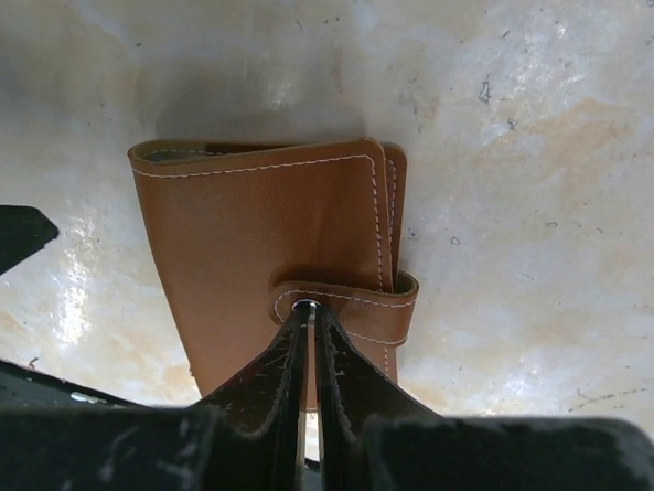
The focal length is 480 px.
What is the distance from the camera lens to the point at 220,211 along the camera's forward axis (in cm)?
13.7

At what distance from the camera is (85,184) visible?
15.1 centimetres

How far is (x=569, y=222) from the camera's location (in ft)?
0.47

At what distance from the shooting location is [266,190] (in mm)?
132

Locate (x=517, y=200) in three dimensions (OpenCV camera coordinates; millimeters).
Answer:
(56, -13, 141)

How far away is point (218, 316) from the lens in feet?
0.52

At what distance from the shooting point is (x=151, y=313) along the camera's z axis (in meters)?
0.18

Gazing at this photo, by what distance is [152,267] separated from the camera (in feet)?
0.55

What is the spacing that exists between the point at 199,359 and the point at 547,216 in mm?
126

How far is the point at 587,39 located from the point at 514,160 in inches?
1.34

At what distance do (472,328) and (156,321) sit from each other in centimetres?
11.8

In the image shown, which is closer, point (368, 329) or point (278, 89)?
point (278, 89)

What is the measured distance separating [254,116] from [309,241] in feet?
0.13

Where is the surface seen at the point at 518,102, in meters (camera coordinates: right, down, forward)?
(0.050, -0.038, 0.125)

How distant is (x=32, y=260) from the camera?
17.2cm

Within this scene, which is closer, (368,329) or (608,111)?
(608,111)

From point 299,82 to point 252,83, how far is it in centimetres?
1.3

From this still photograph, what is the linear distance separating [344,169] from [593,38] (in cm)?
6.8

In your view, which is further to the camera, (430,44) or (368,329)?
(368,329)

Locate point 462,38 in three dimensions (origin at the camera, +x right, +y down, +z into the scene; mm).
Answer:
(34, -51, 118)

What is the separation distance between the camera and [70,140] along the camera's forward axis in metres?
0.14
